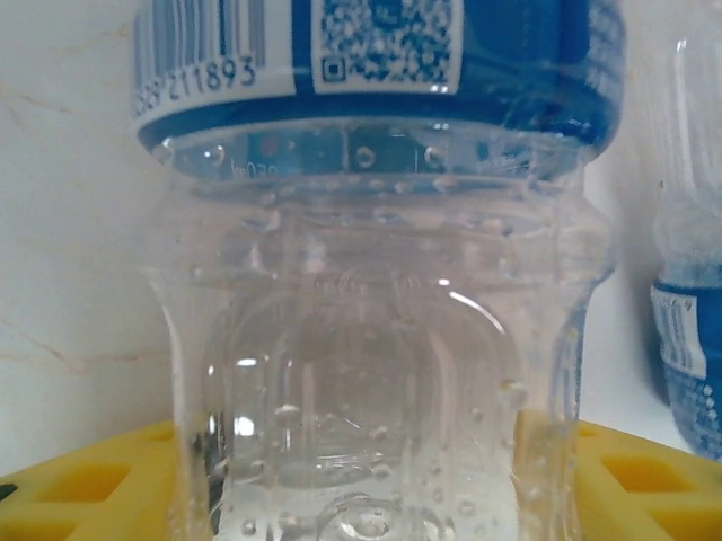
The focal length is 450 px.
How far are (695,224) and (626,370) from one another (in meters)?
0.05

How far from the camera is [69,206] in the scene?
8.5 centimetres

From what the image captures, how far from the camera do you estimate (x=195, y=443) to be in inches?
2.91

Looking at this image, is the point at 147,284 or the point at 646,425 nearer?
the point at 147,284

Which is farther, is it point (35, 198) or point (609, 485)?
point (35, 198)

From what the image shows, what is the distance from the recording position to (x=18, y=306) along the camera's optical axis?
83 millimetres

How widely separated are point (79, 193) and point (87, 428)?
0.152 feet

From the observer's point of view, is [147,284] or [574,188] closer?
[147,284]

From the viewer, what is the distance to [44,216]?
0.08 meters

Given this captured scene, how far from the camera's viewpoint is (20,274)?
83 millimetres

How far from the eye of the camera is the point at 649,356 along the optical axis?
4.93 inches

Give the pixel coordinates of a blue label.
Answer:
(519, 68)

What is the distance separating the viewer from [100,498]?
0.07 m

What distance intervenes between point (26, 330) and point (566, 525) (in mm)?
101

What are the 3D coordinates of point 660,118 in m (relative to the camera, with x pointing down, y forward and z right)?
(-0.043, 0.124, 0.084)

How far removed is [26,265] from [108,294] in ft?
0.05

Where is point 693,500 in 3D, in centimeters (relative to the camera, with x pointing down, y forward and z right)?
(3.0, 5.8, 4.3)

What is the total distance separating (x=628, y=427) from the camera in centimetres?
12.5
